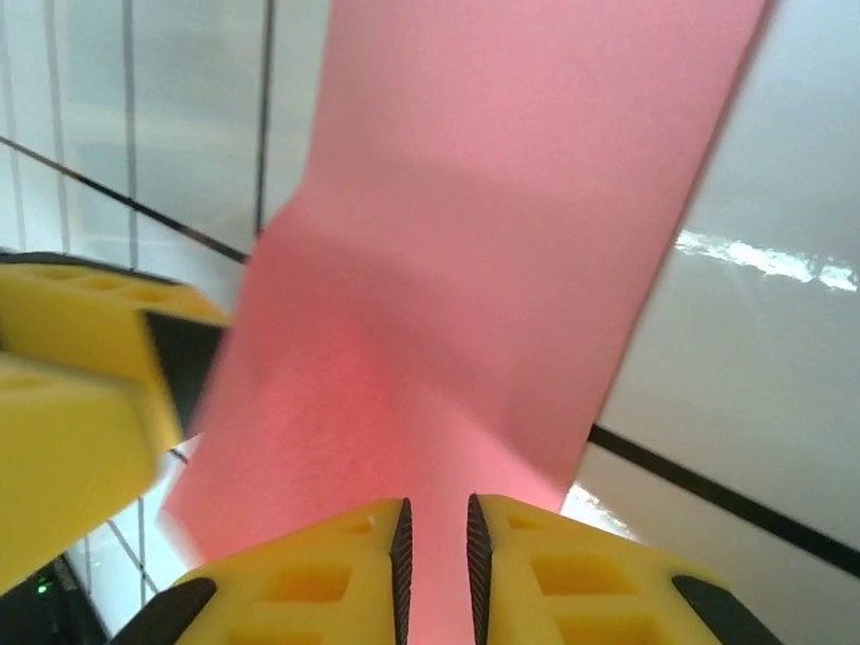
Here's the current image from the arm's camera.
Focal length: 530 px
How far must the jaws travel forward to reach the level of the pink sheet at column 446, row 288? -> 0.038m
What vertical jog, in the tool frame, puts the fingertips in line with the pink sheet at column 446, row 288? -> up: 0.029m
